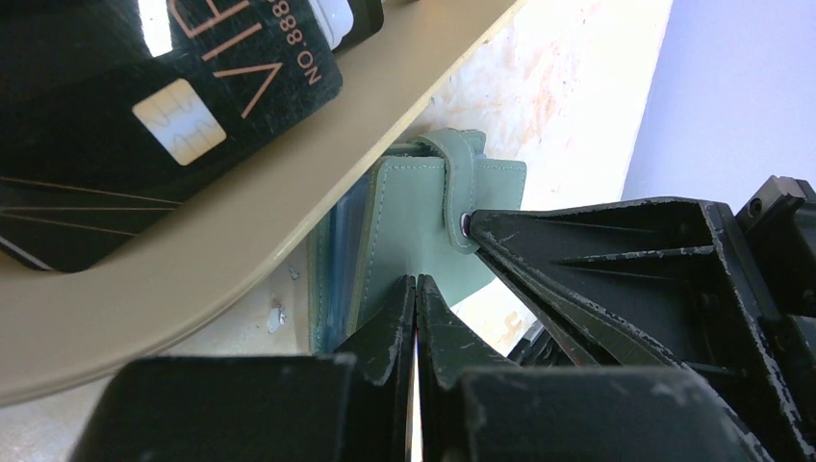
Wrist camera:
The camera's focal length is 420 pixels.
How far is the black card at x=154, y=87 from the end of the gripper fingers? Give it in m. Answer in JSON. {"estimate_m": 0.106}
